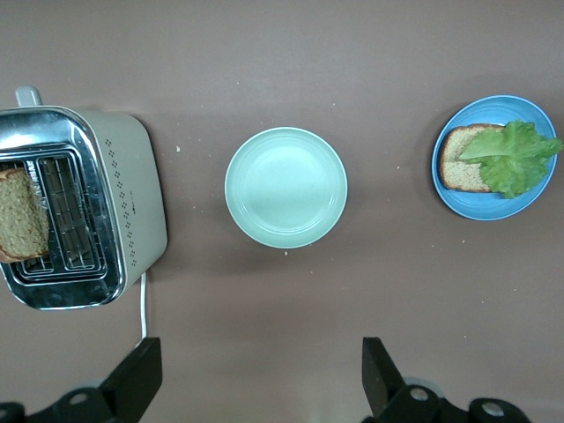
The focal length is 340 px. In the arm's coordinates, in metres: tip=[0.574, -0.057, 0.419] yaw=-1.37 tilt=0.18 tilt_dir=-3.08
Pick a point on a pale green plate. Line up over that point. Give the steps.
Pale green plate: pixel (285, 187)
Where the gripper would land: (284, 185)
Error right in the picture ~ 0.003 m
Error up in the picture ~ -0.003 m
Picture right, in the arm's axes = (cos(yaw), sin(yaw)) = (cos(-1.37), sin(-1.37)) = (0.199, -0.980)
Picture up, in the arm's axes = (-sin(yaw), cos(yaw)) = (0.980, 0.199)
Move = error right * picture right + error up * picture up = 0.003 * (0.199, -0.980) + (-0.003) * (0.980, 0.199) = (-0.002, -0.004) m
Goal = tip + move = (0.574, -0.057) + (-0.002, -0.004) = (0.572, -0.061) m
Distance to move = sqrt((-0.002)**2 + (-0.004)**2) = 0.004 m
Lined up before moving (within 0.02 m)? 0.004 < 0.02, so yes
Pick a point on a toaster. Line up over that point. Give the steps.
Toaster: pixel (132, 194)
Where the gripper would land: (284, 185)
Error right in the picture ~ -0.204 m
Error up in the picture ~ 0.013 m (measured parallel to the ground, though from here the point appears below the landing spot)
Picture right, in the arm's axes = (cos(yaw), sin(yaw)) = (cos(-1.37), sin(-1.37)) = (0.199, -0.980)
Picture up, in the arm's axes = (-sin(yaw), cos(yaw)) = (0.980, 0.199)
Move = error right * picture right + error up * picture up = -0.204 * (0.199, -0.980) + 0.013 * (0.980, 0.199) = (-0.028, 0.203) m
Goal = tip + move = (0.574, -0.057) + (-0.028, 0.203) = (0.546, 0.146) m
Distance to move = sqrt((-0.028)**2 + 0.203**2) = 0.205 m
Lined up before moving (within 0.02 m)? 0.205 >= 0.02, so no
